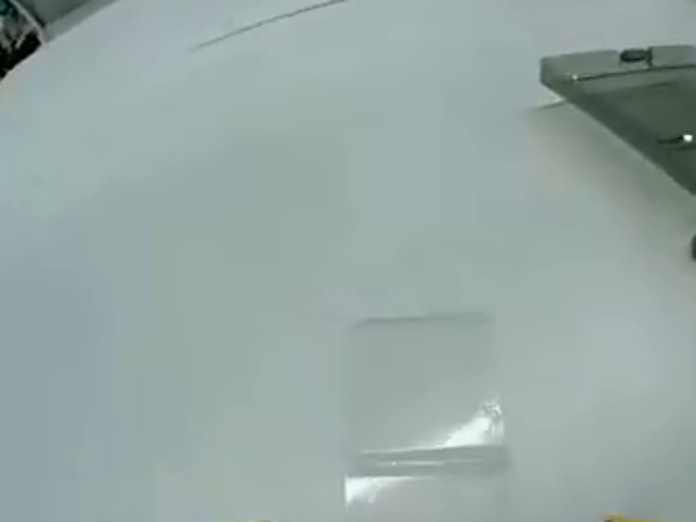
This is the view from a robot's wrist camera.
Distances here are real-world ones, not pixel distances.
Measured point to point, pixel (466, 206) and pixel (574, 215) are forty-eight millimetres apart.
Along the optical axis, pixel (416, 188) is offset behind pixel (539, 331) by fifty-three millimetres.
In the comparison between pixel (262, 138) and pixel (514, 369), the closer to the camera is pixel (514, 369).
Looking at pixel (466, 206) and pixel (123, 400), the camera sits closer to pixel (123, 400).
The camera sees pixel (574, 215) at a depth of one hundred seventy-three millimetres.
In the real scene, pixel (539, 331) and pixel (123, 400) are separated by one hundred sixty-six millimetres, point to point.
